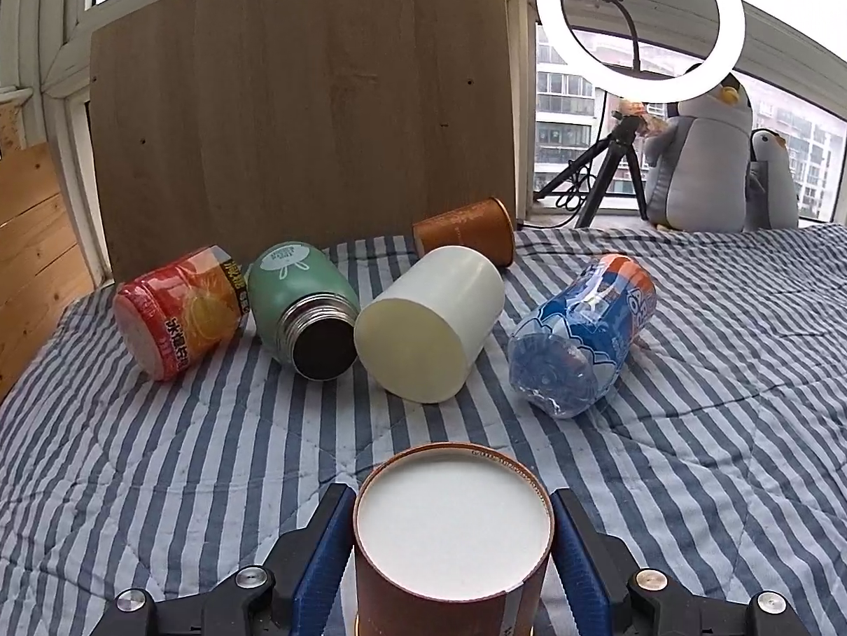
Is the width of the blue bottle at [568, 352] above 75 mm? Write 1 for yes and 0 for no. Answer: 0
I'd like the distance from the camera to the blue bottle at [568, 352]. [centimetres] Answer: From the viewpoint of this photo, the blue bottle at [568, 352] is 22.4 cm away.
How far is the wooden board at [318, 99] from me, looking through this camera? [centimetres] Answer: From the lens, the wooden board at [318, 99] is about 40.1 cm away.
